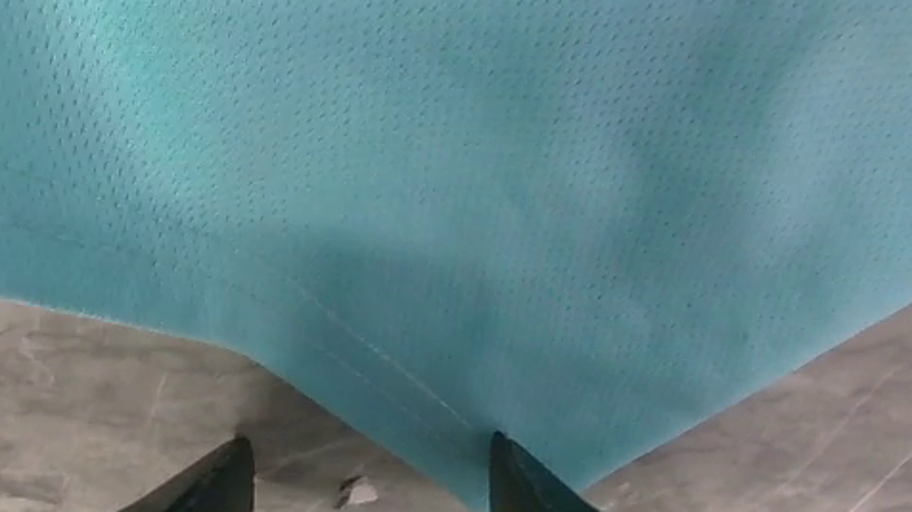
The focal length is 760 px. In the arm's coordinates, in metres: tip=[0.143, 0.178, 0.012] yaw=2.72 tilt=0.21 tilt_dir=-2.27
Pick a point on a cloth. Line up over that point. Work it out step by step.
Cloth: pixel (552, 177)
Where the gripper would land: (367, 449)
Gap right in the image ~ 0.030 m
Gap up in the image ~ 0.057 m
Image right, in the arm's axes = (cos(yaw), sin(yaw)) = (cos(2.72), sin(2.72)) = (-0.912, 0.409)
Image up, in the arm's axes = (-sin(yaw), cos(yaw)) = (-0.409, -0.912)
Move = gap right * image right + gap up * image up = 0.030 * (-0.912, 0.409) + 0.057 * (-0.409, -0.912) = (-0.051, -0.040) m
Goal = tip + move = (0.143, 0.178) + (-0.051, -0.040) = (0.092, 0.138) m
Length of the move = sqrt((-0.051)**2 + (-0.040)**2) = 0.065 m
Lined up to begin with (within 0.02 m)? 0.065 >= 0.02, so no
